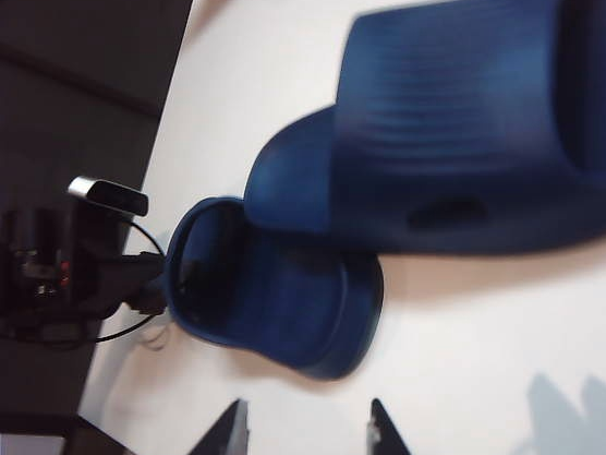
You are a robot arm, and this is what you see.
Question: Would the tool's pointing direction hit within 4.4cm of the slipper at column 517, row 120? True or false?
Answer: False.

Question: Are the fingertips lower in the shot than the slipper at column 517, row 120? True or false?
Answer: True.

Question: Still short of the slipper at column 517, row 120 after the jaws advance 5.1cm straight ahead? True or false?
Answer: True.

